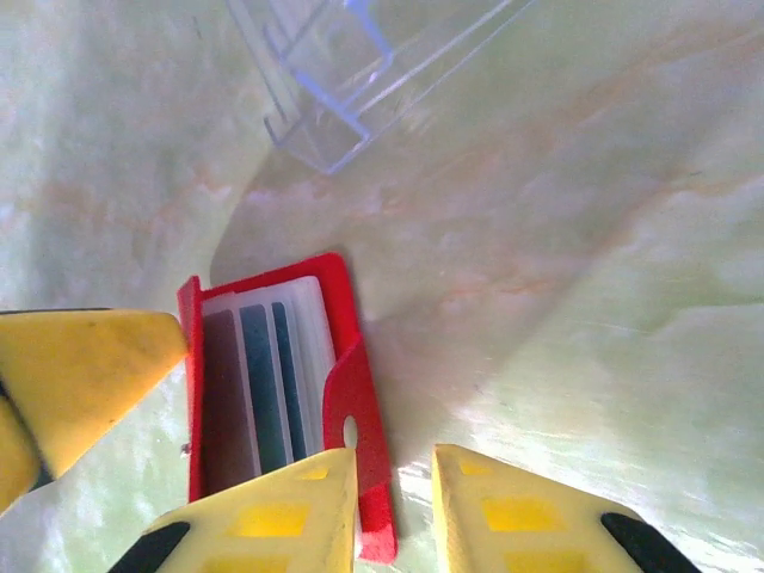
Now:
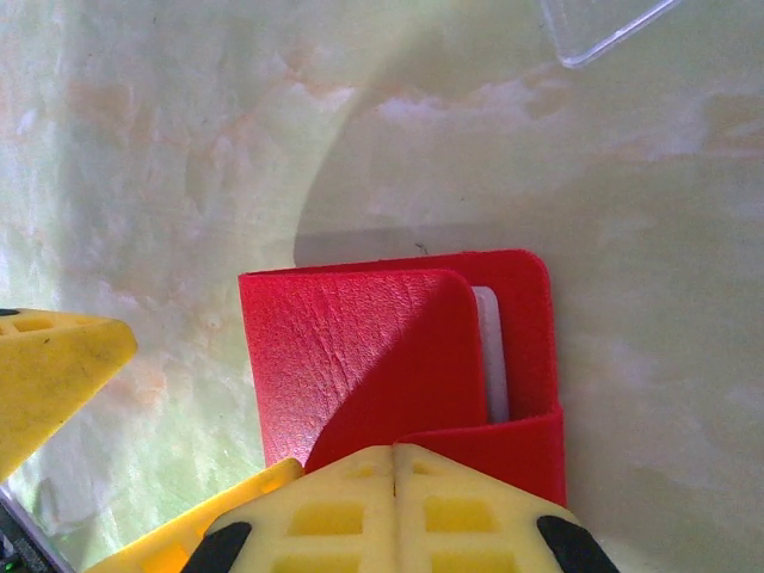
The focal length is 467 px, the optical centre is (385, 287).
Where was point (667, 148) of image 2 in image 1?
[368, 210]
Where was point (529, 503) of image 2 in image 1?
on the gripper
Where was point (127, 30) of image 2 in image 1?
[91, 151]
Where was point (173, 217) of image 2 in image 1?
[122, 273]
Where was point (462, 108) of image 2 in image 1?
[285, 195]
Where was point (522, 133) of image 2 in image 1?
[312, 206]
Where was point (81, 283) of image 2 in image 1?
hidden
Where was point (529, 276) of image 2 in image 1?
[318, 279]
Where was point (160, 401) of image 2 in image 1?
hidden
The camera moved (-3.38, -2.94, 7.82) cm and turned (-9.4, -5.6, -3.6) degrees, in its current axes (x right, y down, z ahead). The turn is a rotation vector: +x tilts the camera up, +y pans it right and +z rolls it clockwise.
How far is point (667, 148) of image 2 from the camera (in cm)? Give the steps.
In image 1: (368, 210)
Lens distortion: small
Corrected for the turn = (368, 210) rotated by (9.4, 5.6, 3.6) degrees = (422, 129)
Parallax in x = 422 − 667 = -245 px
Pixels from centre = 422 − 385 = 37 px
Depth = (focal length × move right − pixels from centre × move ahead) ÷ parallax = (467 × (-3.38) − 37 × 7.82) ÷ (-245) = (-1578.46 − 289.34) ÷ (-245) = -1867.8 ÷ (-245) = 7.6 cm
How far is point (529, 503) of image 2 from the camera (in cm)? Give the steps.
In image 1: it moves with the camera, so can't triangulate
Depth by eye ≈ 6.7 cm
